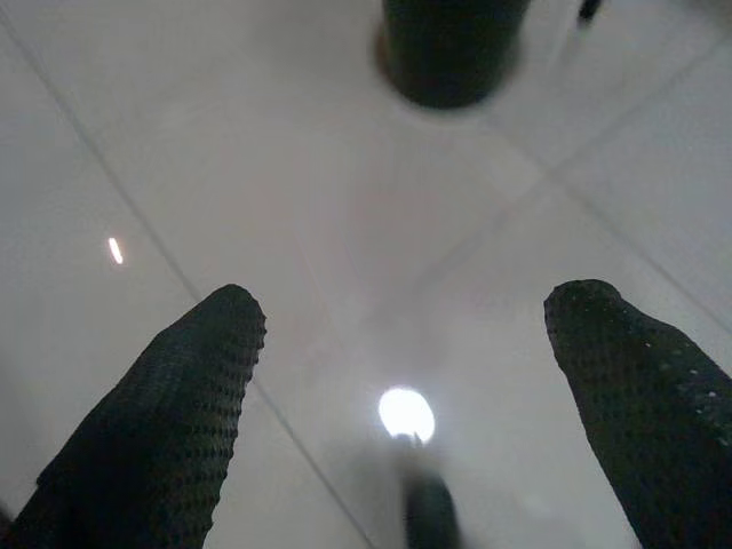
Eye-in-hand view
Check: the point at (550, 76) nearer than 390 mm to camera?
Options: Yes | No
No
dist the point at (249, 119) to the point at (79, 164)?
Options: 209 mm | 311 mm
311 mm
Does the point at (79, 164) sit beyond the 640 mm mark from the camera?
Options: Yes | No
Yes
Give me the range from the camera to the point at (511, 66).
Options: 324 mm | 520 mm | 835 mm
835 mm
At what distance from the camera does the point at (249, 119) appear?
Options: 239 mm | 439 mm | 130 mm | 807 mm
807 mm
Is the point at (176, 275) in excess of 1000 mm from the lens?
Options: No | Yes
No
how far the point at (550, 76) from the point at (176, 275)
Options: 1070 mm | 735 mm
735 mm
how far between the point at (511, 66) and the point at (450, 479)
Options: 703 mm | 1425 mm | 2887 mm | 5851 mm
703 mm
